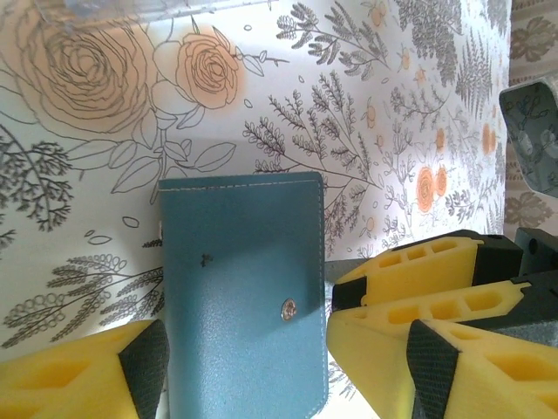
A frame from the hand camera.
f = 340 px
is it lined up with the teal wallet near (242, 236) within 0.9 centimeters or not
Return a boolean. False
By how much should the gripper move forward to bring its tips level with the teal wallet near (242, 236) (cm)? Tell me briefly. Looks like 2.8 centimeters.
